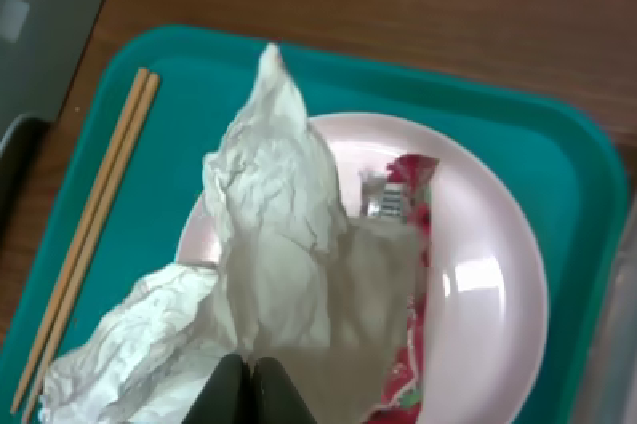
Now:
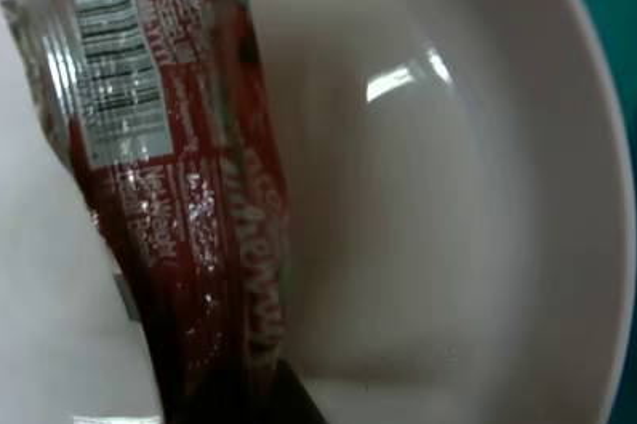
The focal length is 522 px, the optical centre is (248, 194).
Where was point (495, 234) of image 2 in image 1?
[511, 298]
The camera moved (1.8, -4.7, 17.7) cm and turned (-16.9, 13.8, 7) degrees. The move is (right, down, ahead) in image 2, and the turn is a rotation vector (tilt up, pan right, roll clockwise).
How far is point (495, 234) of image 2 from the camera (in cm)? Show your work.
Same point in image 1: (511, 298)
Lens distortion: small
Without the rotation = (511, 298) rotated by (16.9, -13.8, -7) degrees = (367, 117)
Shift in x = 367 − 495 = -128 px
Pixels from centre = 367 − 248 = 119 px
Depth = (focal length × move right − pixels from centre × move ahead) ÷ shift = (522 × 1.8 − 119 × 17.7) ÷ (-128) = (939.6 − 2106.3) ÷ (-128) = -1166.7 ÷ (-128) = 9.1 cm
